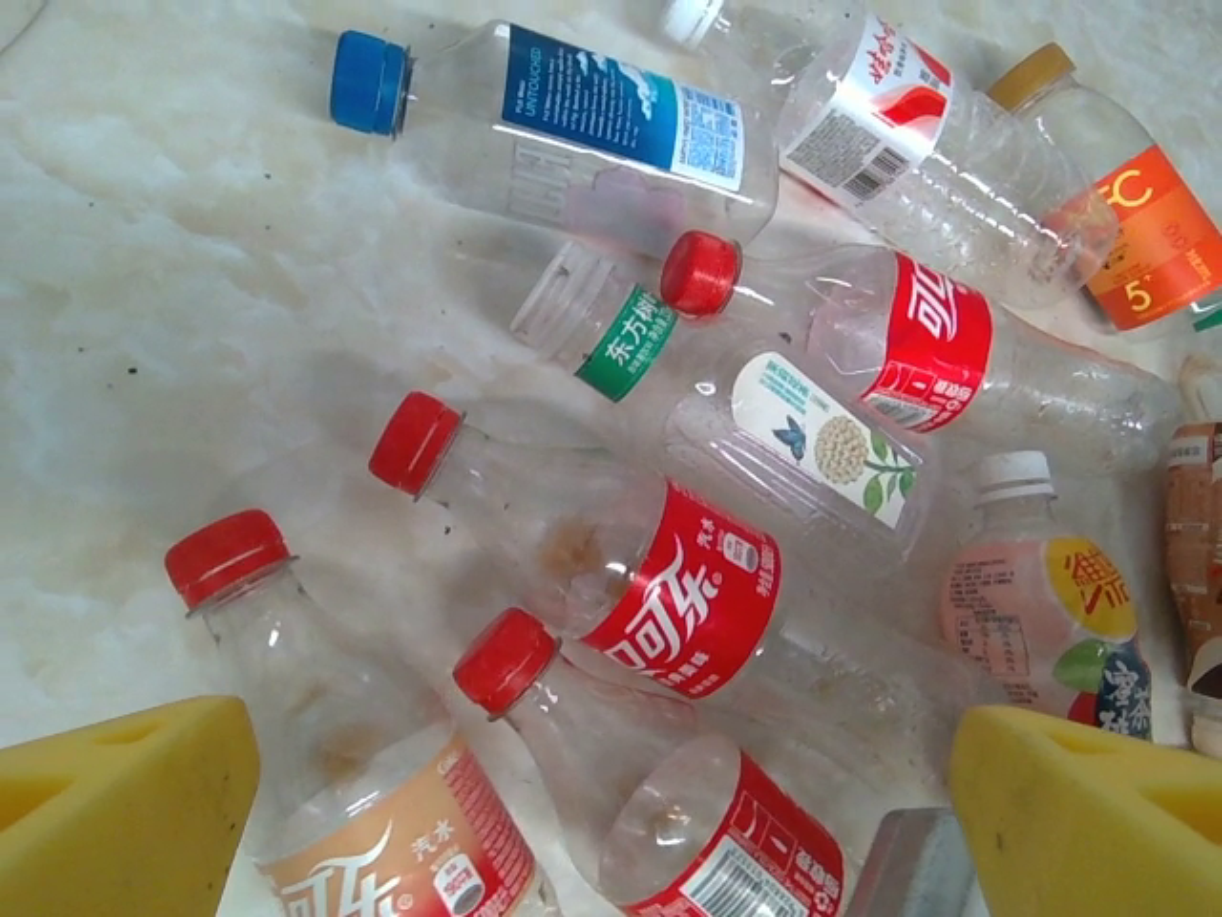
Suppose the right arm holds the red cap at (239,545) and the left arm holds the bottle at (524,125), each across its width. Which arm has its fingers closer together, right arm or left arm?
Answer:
right arm
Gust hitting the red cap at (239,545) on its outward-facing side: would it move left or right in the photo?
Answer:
right
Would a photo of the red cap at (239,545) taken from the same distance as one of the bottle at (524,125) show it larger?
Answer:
no
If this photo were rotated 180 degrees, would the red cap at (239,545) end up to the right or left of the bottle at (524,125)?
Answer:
right
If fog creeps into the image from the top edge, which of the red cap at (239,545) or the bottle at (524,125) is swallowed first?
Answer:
the bottle
